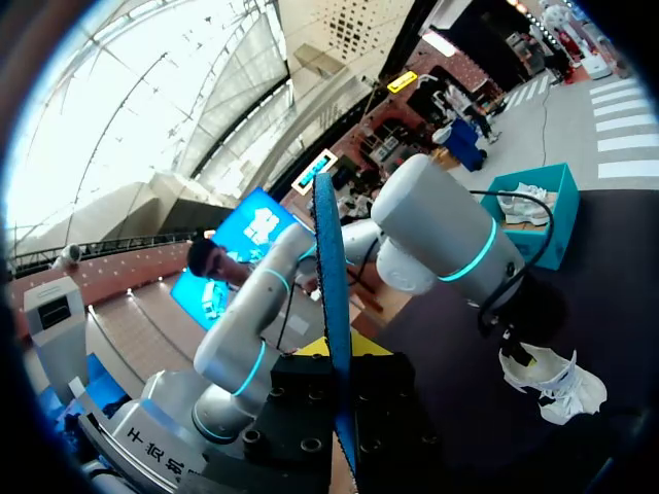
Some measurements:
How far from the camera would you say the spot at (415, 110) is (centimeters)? 500.3cm.
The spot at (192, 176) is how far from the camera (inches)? 175.0in.
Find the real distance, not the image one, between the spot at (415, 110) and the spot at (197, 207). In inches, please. 256.1in.
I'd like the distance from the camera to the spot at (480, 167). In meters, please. 2.905m.
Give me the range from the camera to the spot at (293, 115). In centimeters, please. 528.8cm.
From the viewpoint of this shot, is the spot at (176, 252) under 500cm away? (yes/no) Yes.
